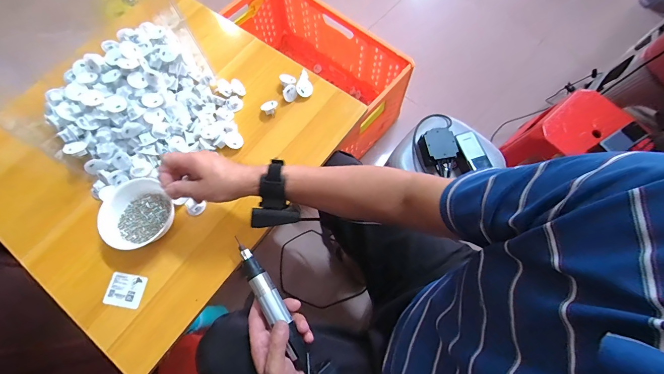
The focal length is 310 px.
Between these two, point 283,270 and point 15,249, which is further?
point 283,270

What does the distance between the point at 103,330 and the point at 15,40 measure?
0.492 meters

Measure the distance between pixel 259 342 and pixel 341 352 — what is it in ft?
0.449

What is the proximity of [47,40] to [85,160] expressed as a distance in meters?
0.212

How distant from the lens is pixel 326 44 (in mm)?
1140

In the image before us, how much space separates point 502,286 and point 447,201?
3.87 inches

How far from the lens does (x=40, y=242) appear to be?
526mm

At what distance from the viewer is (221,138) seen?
0.567 metres

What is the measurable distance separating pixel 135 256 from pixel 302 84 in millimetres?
426

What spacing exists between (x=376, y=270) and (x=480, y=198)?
1.114ft

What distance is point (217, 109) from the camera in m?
0.599

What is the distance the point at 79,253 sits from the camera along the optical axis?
52.0 centimetres

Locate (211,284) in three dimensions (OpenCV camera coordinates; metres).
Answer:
(-0.196, 0.159, 0.506)

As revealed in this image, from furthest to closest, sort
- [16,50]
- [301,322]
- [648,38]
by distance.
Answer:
[648,38]
[16,50]
[301,322]

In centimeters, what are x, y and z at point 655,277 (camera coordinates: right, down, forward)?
(18.1, 5.1, 17.3)

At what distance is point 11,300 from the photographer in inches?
24.06

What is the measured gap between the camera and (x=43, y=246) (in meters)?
0.523

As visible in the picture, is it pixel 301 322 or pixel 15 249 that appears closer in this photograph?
pixel 301 322

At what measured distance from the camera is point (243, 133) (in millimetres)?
585

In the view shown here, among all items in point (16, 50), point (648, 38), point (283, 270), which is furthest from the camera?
point (648, 38)

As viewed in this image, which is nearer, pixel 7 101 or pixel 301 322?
pixel 301 322

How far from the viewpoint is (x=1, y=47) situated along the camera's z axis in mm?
498

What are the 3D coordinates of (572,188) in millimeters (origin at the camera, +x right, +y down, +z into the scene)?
(172, 1, 221)
